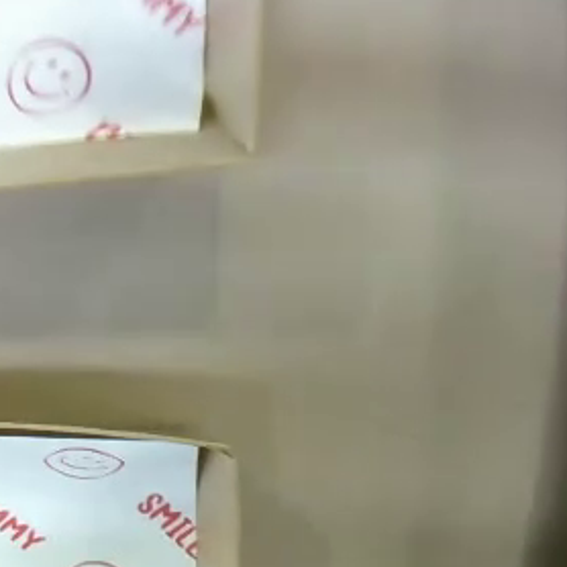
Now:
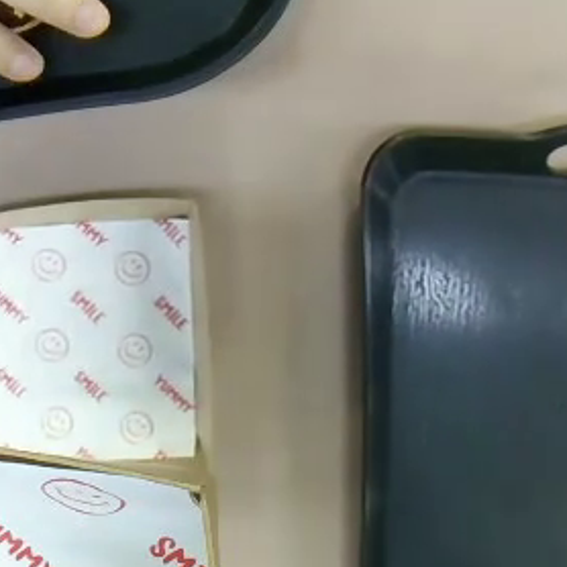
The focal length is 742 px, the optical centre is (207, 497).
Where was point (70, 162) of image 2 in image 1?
out of view
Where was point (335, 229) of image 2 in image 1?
out of view
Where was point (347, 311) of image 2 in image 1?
out of view
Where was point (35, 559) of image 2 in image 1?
moved
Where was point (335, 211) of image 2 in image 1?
out of view
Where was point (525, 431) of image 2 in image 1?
out of view
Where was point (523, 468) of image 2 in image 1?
out of view
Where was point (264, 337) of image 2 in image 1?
out of view
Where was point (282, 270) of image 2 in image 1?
out of view
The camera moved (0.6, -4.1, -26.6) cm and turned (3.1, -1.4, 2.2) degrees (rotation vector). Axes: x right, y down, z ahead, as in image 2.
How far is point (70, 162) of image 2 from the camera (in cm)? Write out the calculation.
Same point in image 1: out of view, so can't triangulate
Estimated depth ≈ 35.4 cm
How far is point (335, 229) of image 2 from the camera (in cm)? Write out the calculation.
Same point in image 1: out of view, so can't triangulate
Estimated depth ≈ 36.1 cm
